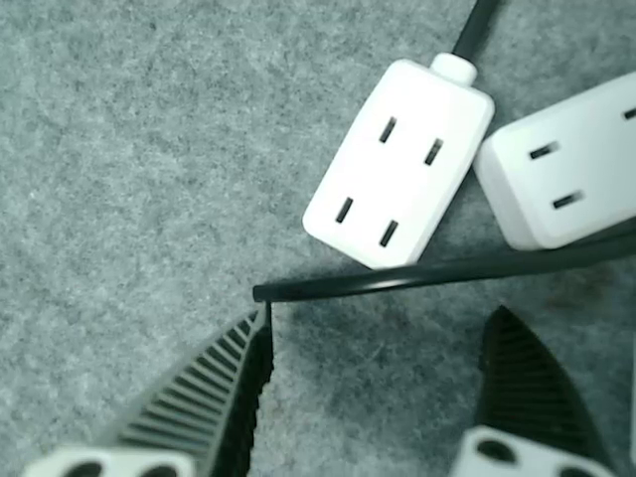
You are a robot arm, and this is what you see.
<question>narrower than 52 mm, one of the sockets? (Y/N)</question>
<answer>Y.</answer>
<question>How long is one of the sockets in reality (mm)? Number only.</question>
<answer>56</answer>
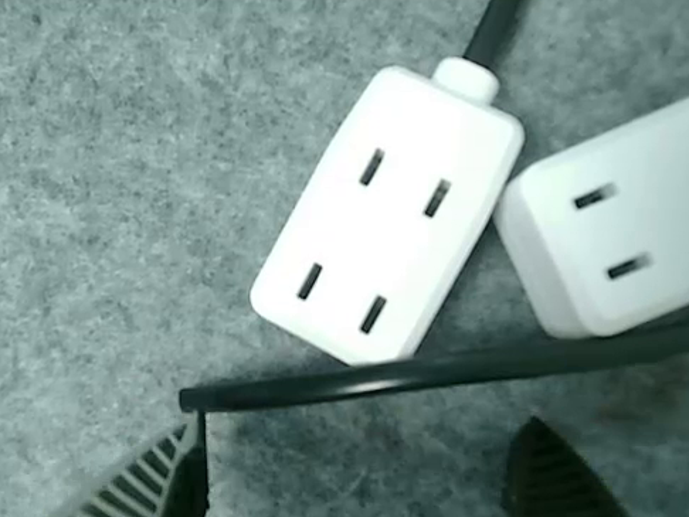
<question>How long is the four-slot socket in reality (mm)? Number only.</question>
<answer>56</answer>
